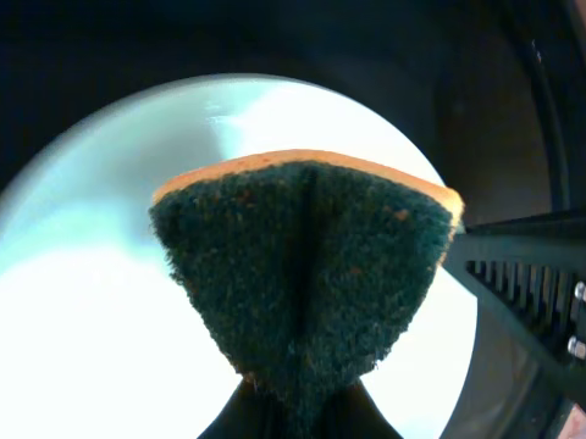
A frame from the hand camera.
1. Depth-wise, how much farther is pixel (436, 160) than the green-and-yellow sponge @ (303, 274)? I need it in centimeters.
12.6
